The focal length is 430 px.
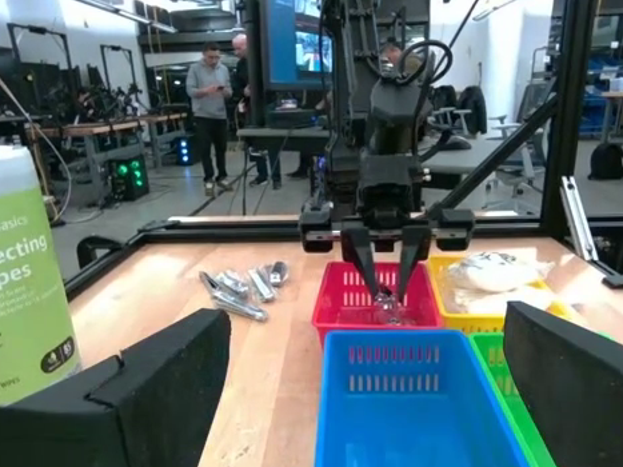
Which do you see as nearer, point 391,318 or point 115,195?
point 391,318

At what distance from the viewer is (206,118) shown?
453.1 centimetres

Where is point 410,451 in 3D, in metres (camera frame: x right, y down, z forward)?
(0.073, 0.162, 0.313)

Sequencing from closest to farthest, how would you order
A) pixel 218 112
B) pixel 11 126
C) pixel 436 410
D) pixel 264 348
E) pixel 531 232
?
pixel 436 410 < pixel 264 348 < pixel 531 232 < pixel 11 126 < pixel 218 112

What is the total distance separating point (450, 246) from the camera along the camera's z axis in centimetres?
46.1

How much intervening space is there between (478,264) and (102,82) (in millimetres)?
5140

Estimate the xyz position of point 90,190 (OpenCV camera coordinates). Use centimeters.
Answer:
(-208.8, -40.8, 413.2)

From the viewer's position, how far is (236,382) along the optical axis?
0.405 m

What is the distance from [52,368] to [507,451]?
33.5 centimetres

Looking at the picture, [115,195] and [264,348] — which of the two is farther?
[115,195]

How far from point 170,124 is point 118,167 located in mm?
1190

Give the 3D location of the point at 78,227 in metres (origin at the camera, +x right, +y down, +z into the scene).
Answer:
(-1.892, -0.048, 3.547)

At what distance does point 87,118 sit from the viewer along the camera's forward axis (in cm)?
397.4

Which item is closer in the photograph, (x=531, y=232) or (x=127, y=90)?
(x=531, y=232)

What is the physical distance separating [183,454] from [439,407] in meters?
0.319

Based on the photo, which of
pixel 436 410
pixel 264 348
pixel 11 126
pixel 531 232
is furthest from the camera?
pixel 11 126

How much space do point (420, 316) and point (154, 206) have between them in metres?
3.933

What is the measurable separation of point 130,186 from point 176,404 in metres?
4.526

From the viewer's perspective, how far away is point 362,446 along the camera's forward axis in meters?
0.321

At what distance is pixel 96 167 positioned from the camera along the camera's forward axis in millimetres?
3997

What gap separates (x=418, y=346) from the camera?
360 mm

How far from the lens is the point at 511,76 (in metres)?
4.437

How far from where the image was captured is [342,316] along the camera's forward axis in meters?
0.523
